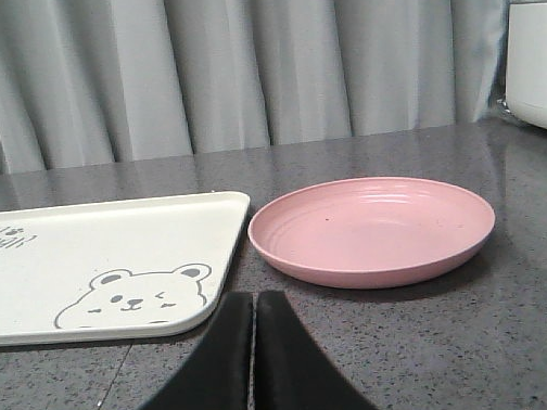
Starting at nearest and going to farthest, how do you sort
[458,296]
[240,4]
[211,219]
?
[458,296] → [211,219] → [240,4]

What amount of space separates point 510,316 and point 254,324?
0.961 feet

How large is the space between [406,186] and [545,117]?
0.853 feet

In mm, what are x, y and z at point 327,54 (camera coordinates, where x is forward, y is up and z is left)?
(795, 222, -79)

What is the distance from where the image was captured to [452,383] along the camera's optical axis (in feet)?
0.97

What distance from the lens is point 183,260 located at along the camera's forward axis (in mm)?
471

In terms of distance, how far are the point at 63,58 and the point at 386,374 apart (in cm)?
70.2

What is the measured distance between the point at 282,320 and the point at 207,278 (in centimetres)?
34.0

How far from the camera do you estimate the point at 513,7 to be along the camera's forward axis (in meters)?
0.70

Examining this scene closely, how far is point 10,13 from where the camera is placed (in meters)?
0.81

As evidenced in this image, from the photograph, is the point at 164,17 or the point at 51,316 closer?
the point at 51,316

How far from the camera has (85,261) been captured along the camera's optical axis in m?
0.50

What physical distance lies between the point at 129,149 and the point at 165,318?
1.788ft

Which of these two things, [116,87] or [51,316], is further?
[116,87]

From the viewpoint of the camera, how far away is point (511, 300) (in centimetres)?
36.2

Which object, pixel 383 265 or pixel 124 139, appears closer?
pixel 383 265

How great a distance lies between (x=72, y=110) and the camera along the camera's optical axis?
841 millimetres

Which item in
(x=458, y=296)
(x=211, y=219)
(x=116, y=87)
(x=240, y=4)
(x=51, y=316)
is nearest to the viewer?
(x=458, y=296)

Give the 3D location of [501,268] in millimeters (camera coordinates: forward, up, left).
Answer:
(403, -46, -167)

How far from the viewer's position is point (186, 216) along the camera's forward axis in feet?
1.88

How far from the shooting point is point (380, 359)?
32.0cm

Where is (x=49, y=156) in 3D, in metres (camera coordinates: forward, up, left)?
(0.895, 0.081, 0.377)

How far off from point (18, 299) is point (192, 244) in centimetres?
15.3
